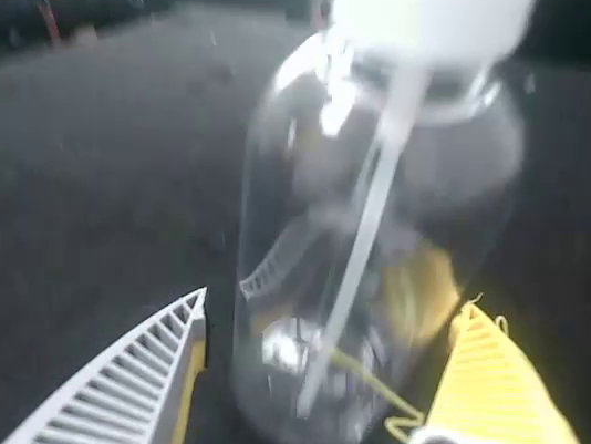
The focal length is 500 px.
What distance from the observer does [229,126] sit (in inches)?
11.55

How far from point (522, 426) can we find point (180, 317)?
7.1 centimetres

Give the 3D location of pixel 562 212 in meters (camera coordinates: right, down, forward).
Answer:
(0.114, -0.004, 0.225)

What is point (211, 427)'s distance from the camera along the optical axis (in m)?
0.135

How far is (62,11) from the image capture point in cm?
174.1

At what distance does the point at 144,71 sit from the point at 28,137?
0.119 metres

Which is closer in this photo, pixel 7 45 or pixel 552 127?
pixel 552 127

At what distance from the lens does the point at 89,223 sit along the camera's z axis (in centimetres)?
21.3

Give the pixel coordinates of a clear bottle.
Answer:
(363, 226)

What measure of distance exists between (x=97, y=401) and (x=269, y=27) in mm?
440

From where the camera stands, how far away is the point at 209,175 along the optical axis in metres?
0.246

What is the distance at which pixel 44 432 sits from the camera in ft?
0.256

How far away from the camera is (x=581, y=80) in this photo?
0.358 metres

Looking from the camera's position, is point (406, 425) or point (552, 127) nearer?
point (406, 425)

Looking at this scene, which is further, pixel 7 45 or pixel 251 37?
pixel 7 45

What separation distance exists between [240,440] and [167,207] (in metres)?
0.118

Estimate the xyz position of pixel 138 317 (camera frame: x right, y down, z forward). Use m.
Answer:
(-0.053, 0.032, 0.168)

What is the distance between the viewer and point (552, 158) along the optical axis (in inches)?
10.50
